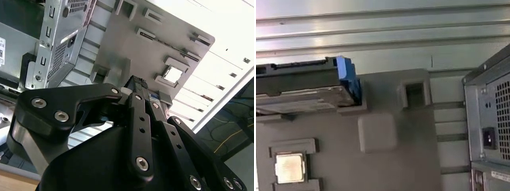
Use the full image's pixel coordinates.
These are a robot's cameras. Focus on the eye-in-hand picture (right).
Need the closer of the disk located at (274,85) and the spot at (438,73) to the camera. the disk located at (274,85)
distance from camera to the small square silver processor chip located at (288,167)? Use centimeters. 35 centimeters
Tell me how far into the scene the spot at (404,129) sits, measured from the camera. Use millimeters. 368 millimeters
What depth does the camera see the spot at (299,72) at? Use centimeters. 23 centimeters
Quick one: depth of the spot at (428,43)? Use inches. 15 inches
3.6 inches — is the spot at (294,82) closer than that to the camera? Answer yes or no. no
